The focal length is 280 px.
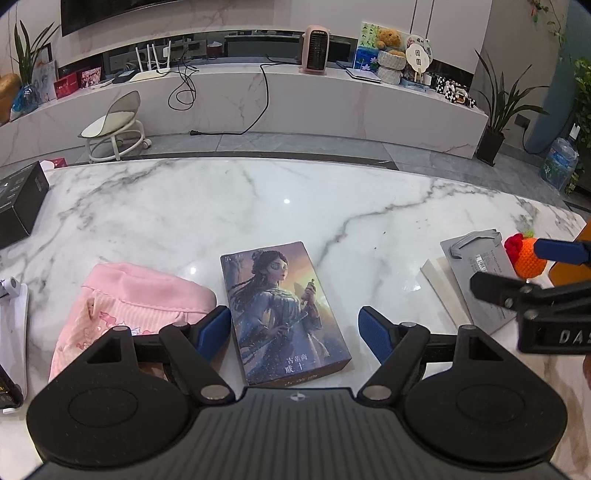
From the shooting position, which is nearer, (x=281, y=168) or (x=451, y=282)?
(x=451, y=282)

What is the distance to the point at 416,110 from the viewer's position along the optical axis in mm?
1155

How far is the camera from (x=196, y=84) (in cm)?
101.2

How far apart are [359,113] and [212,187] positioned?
1.14 metres

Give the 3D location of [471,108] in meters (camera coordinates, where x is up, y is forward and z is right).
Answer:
(0.759, 1.148, 0.952)

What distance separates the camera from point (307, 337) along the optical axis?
5.63 inches

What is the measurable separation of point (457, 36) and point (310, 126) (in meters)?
1.06

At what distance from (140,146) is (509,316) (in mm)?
1408

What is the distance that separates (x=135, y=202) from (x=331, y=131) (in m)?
1.17

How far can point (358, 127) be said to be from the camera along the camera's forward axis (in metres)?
1.23

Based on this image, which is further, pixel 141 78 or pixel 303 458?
pixel 141 78

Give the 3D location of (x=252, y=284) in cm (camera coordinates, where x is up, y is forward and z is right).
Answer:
(-2.2, 16.3, -2.7)

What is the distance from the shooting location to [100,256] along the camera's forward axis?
0.19 meters

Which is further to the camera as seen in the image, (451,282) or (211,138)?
(211,138)

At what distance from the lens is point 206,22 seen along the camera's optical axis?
0.98 meters

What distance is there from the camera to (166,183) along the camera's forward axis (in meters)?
0.26

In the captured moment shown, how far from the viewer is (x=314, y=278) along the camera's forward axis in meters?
0.17

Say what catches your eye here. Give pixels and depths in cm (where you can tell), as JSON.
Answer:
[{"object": "picture box", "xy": [283, 310], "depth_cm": 15.3}, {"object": "white card", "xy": [441, 284], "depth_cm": 19.6}, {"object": "pink cloth", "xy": [133, 307], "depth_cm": 12.7}, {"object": "black box", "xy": [20, 203]}]
